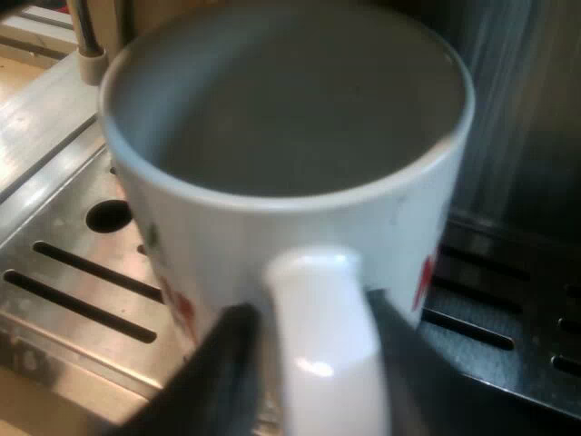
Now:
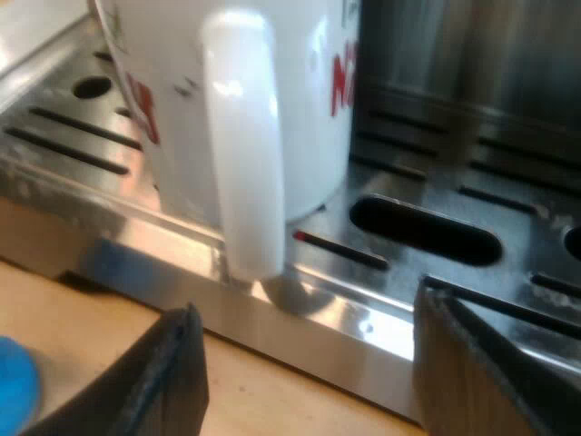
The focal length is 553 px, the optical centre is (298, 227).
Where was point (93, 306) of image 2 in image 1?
out of view
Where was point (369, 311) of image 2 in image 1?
out of view
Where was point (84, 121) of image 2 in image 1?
[101, 264]
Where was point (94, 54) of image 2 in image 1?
[111, 170]
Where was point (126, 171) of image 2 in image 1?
[151, 335]
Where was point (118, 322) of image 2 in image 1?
out of view
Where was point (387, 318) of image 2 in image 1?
out of view
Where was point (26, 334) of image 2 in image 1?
out of view
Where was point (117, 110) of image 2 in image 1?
[138, 247]
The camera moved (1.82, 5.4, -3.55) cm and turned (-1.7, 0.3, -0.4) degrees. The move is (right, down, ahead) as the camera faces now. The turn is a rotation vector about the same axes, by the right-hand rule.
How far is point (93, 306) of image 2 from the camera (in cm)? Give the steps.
Same point in image 1: out of view, so can't triangulate
Estimated depth ≈ 24.8 cm
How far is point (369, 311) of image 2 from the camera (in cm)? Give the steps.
Same point in image 1: out of view, so can't triangulate
Estimated depth ≈ 18.3 cm
